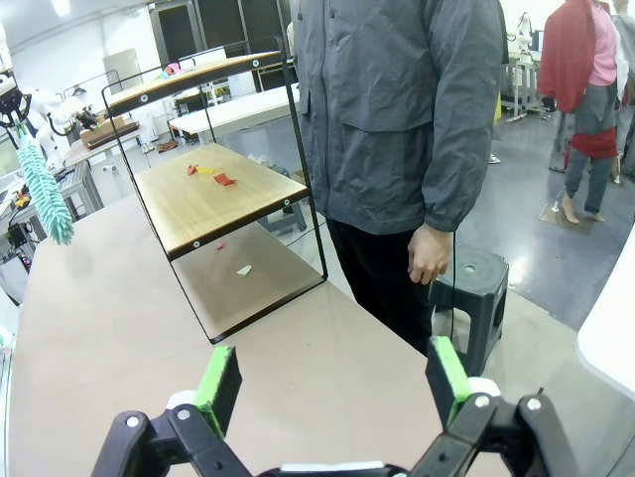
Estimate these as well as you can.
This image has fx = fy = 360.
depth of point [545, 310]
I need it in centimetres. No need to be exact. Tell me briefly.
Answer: About 136 centimetres from the camera.
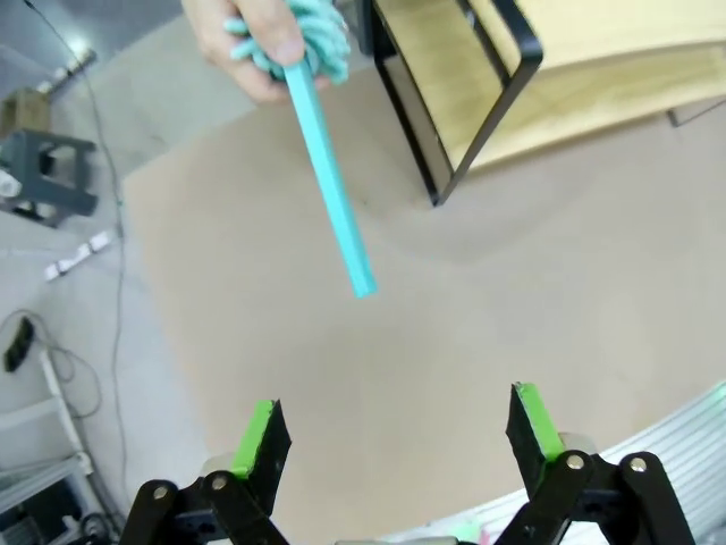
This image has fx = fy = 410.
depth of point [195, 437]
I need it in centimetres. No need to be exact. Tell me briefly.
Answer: About 143 centimetres from the camera.
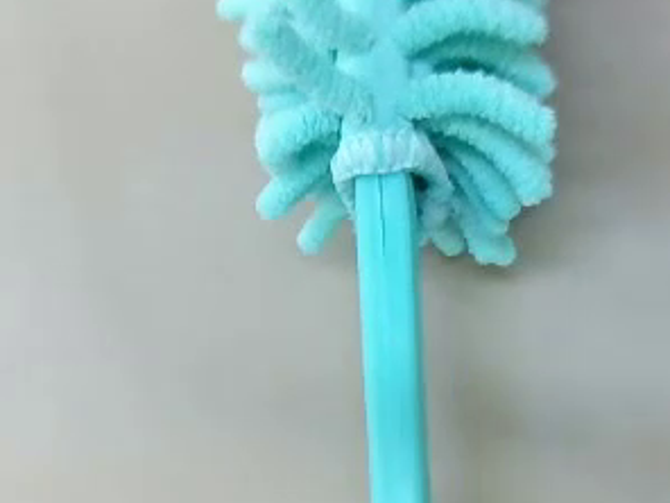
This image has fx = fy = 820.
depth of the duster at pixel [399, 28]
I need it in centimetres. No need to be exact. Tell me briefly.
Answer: About 14 centimetres from the camera.
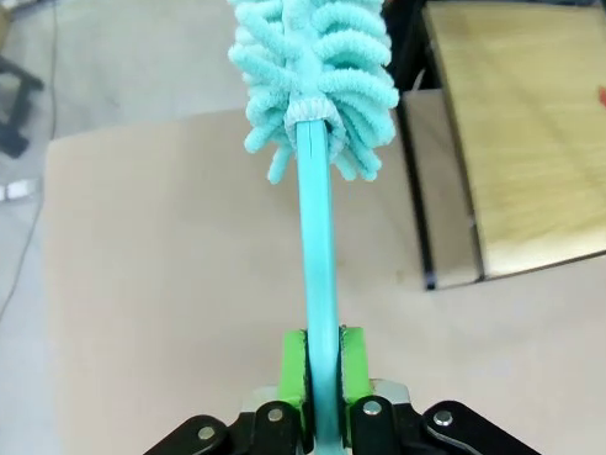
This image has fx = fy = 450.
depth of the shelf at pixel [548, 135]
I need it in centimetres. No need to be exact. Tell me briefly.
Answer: About 27 centimetres from the camera.
